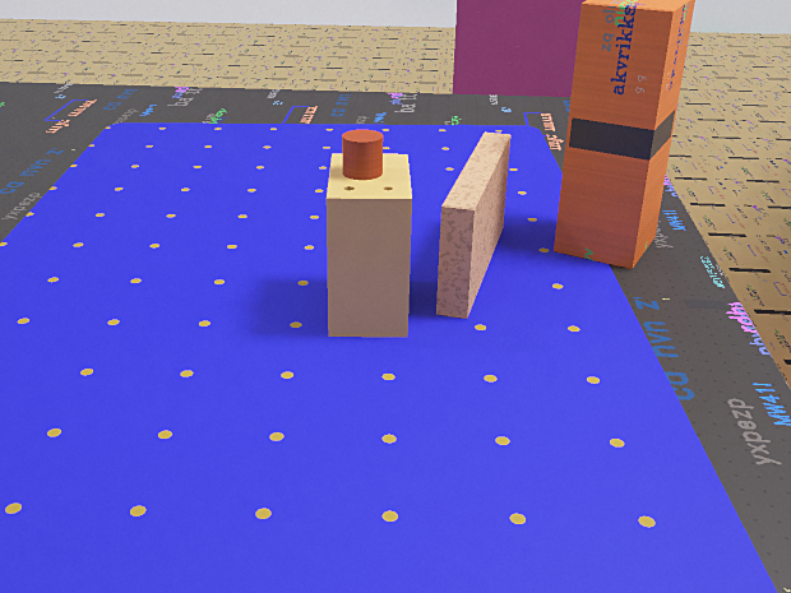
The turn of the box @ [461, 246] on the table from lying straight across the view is 75 degrees.
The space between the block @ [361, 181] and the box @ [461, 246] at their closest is 1.6 cm.
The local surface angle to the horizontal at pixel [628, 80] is 90 degrees.
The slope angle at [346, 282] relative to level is 90 degrees.
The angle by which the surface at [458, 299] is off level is 90 degrees.
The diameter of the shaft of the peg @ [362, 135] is 2.1 cm.
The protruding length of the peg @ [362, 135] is 2.0 cm.
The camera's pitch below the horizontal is 28 degrees.
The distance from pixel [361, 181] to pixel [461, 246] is 6.3 cm.
